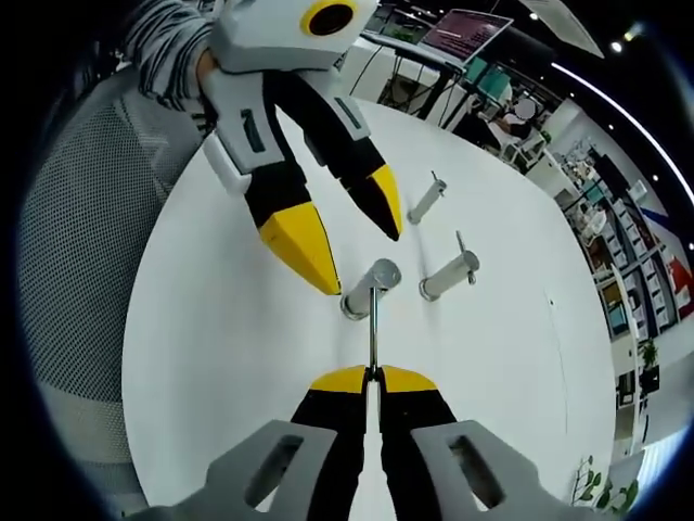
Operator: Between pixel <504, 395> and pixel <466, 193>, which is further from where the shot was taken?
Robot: pixel <466, 193>
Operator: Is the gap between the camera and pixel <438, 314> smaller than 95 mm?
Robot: no
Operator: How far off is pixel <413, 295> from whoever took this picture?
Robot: 216 mm
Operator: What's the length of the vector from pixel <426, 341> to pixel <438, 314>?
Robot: 33 mm
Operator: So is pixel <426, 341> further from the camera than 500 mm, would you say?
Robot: no
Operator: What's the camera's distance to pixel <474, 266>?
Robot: 170 mm
